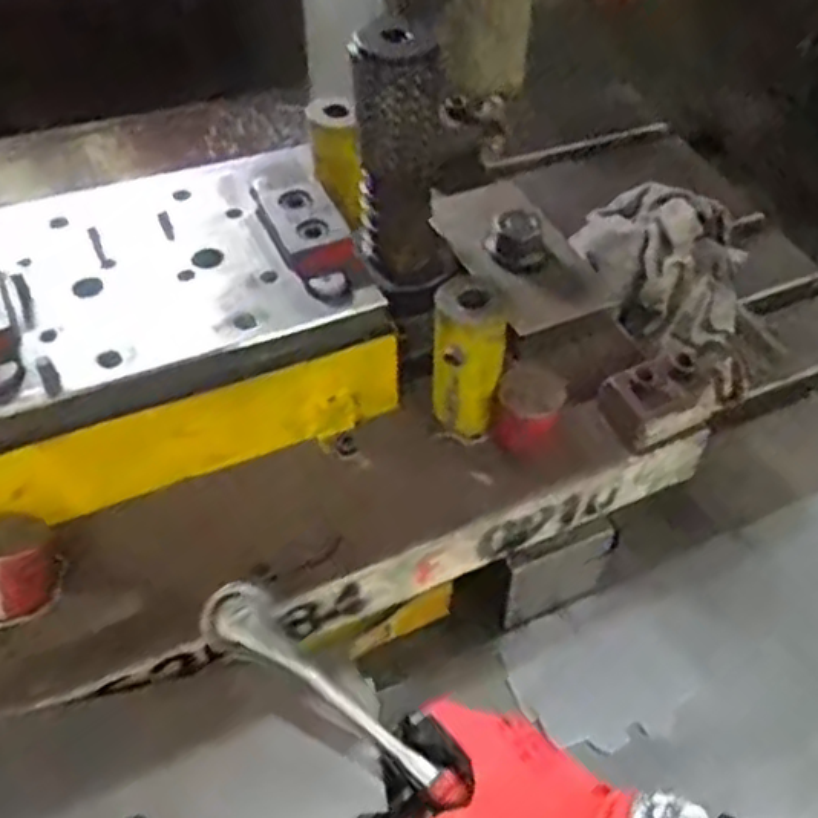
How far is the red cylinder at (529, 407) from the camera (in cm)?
54.2
